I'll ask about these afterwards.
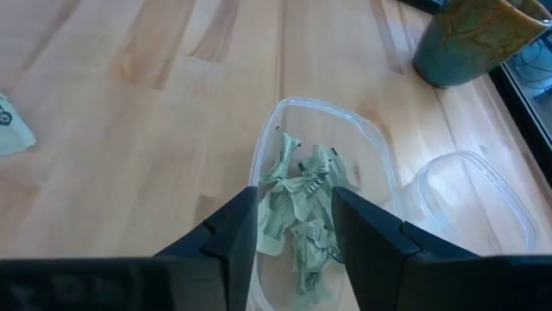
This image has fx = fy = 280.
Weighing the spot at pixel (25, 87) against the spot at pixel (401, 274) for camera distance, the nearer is the spot at pixel (401, 274).
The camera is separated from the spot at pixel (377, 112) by 29.8 centimeters.
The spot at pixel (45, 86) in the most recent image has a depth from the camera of 19.1 centimeters.
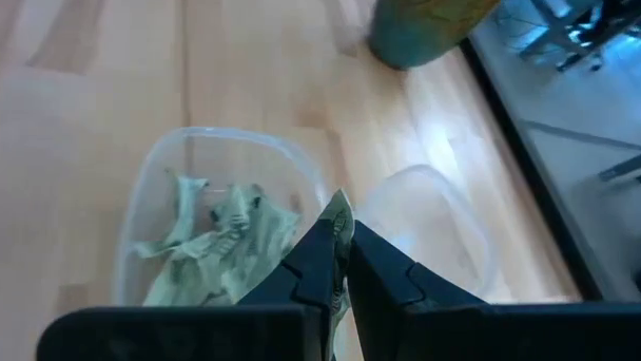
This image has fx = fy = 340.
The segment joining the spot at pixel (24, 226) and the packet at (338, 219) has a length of 15.8 centimeters.
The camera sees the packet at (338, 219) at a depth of 10.1 centimeters.
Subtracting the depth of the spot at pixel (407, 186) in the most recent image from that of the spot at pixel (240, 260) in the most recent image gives -11.9 centimeters.
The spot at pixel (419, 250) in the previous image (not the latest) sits 6.3 centimeters from the camera.
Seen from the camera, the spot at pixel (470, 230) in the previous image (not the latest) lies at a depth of 25.6 centimeters.
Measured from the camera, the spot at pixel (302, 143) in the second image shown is 26.2 centimeters away.
